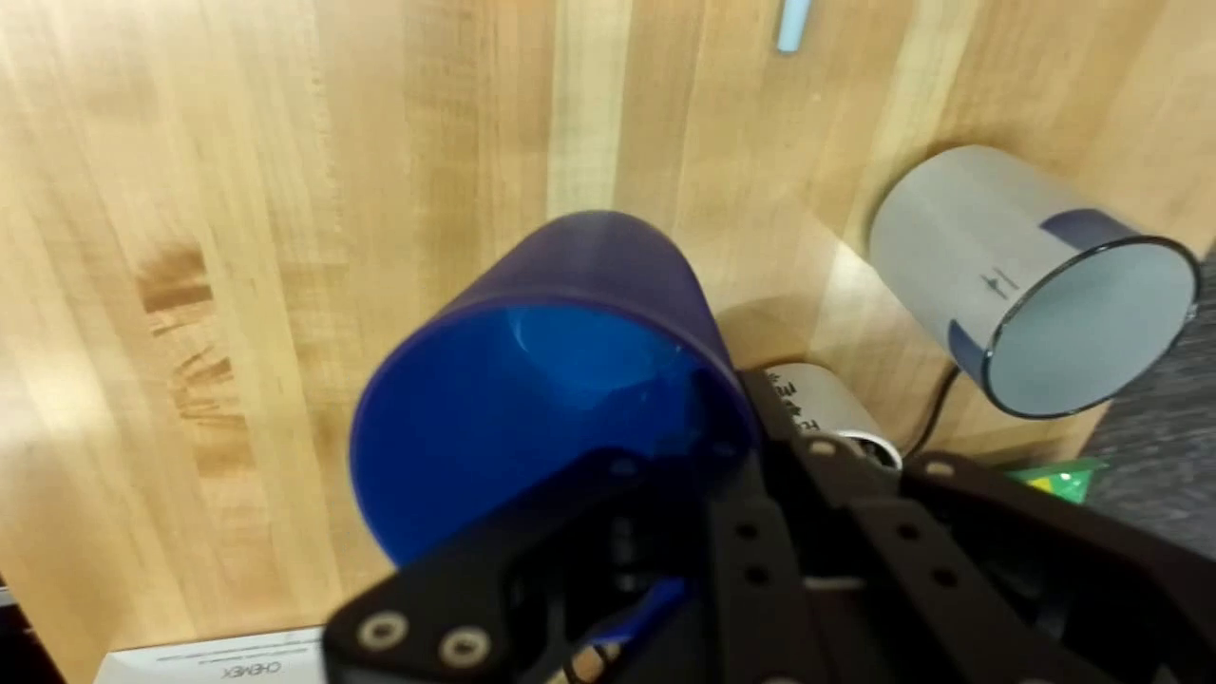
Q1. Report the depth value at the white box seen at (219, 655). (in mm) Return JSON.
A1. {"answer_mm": 407}

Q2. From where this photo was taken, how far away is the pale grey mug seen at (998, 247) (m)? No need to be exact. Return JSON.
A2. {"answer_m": 0.24}

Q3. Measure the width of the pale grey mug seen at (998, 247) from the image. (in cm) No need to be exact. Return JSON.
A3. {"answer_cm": 7}

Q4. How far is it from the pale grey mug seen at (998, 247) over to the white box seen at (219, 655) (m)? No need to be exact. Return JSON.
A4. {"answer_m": 0.45}

